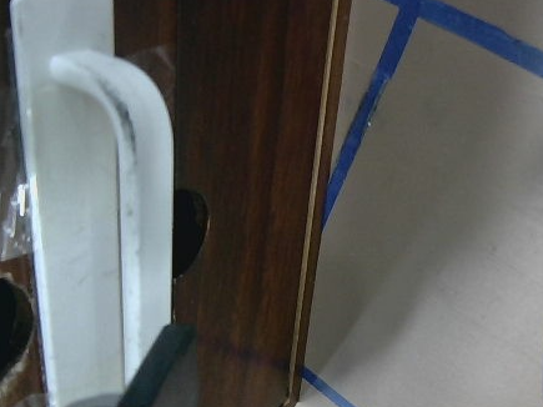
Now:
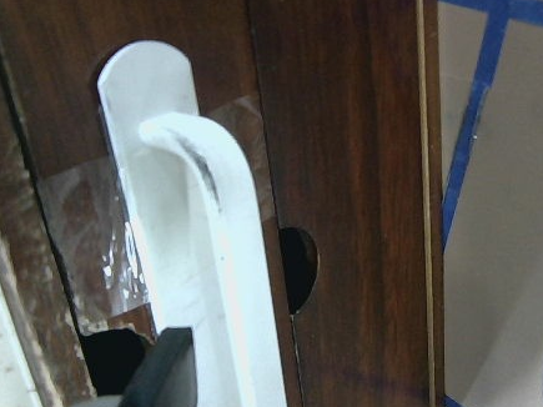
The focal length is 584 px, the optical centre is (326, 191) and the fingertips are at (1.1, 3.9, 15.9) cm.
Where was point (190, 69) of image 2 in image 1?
[112, 6]
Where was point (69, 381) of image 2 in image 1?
out of view
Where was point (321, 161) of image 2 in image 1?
[225, 126]
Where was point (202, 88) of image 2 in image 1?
[121, 29]
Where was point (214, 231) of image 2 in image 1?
[124, 184]
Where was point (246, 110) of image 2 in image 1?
[161, 61]
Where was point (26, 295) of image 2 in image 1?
out of view
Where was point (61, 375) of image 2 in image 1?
out of view
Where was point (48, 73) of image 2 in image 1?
out of view
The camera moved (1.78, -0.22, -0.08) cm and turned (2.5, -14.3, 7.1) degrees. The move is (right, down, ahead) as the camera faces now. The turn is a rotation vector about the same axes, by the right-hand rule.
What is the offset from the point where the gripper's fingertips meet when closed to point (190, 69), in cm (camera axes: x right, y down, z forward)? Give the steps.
Match in image 1: (112, 6)
Lens distortion: small
With the camera's turn undone = (112, 6) rotated by (-2.5, 14.3, -7.1) degrees = (250, 61)
Shift in x = 250 - 190 = 60 px
Pixels from centre = 250 - 326 = -76 px
Depth = (focal length * move right - pixels from centre * move ahead) / shift = (584 * 1.78 - (-76) * (-0.08)) / 60 = (1039.52 - 6.08) / 60 = 1033.44 / 60 = 17.2 cm
Right of the camera = (x - centre x) * depth / focal length = (190 - 326) * 17.2 / 584 = -4.0 cm
Down from the camera = (y - centre y) * depth / focal length = (69 - 191) * 17.2 / 584 = -3.6 cm
From the fingertips = (right, down, depth) - fingertips = (-4.0, -3.6, 17.2) - (1.1, 3.9, 15.9) = (-5.1, -7.5, 1.3) cm
If I closed now, would that point be between the fingertips? no
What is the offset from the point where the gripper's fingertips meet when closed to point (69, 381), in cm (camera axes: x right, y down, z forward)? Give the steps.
Match in image 1: out of view, so can't triangulate
Depth ≈ 16.5 cm
Right of the camera = (x - centre x) * depth / focal length = (69 - 326) * 16.5 / 584 = -7.3 cm
Down from the camera = (y - centre y) * depth / focal length = (381 - 191) * 16.5 / 584 = 5.4 cm
From the fingertips = (right, down, depth) - fingertips = (-7.3, 5.4, 16.5) - (1.1, 3.9, 15.9) = (-8.4, 1.5, 0.6) cm
If I closed now, would that point be between the fingertips? no
